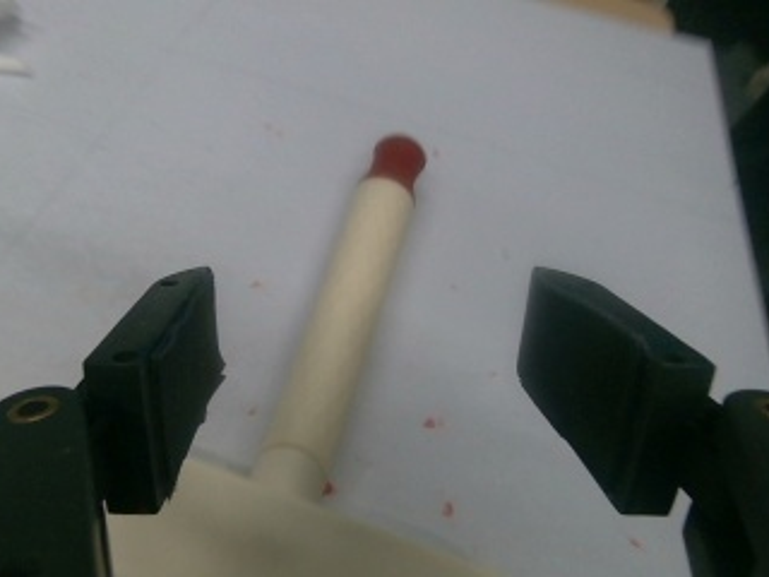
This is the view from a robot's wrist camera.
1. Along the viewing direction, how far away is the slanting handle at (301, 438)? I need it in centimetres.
15.3
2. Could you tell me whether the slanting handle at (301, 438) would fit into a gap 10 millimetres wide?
no
